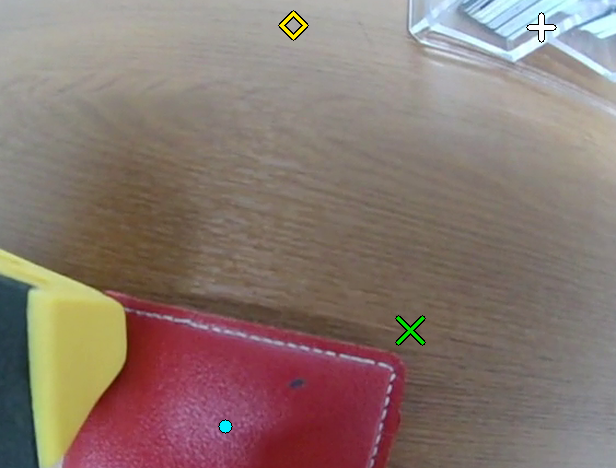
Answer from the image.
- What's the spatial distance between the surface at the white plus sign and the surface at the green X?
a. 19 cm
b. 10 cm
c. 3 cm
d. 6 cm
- b. 10 cm
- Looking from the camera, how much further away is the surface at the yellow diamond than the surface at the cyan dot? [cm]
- 3 cm
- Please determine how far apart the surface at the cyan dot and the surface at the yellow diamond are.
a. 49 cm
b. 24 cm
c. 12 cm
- c. 12 cm
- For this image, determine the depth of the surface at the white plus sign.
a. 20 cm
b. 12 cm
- b. 12 cm
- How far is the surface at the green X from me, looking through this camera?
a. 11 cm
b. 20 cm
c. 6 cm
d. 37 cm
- a. 11 cm
